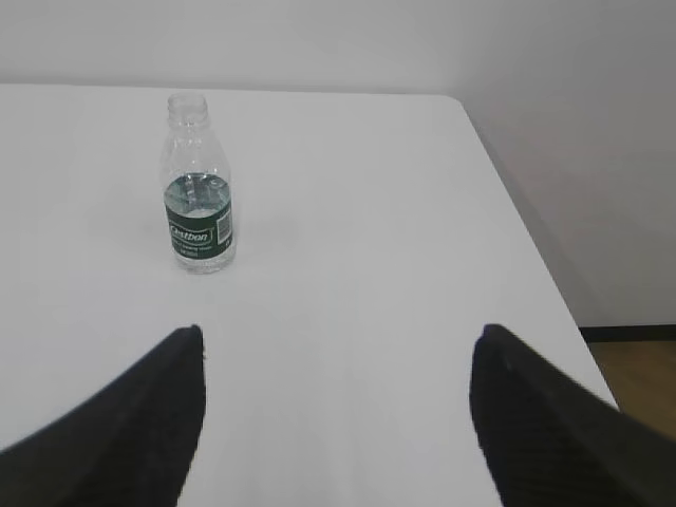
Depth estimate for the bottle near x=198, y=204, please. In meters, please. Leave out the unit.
0.428
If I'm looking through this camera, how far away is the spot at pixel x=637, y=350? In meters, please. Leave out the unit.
1.407
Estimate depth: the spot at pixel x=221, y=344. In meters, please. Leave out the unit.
0.421
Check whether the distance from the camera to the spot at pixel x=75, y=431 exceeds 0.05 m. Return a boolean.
True
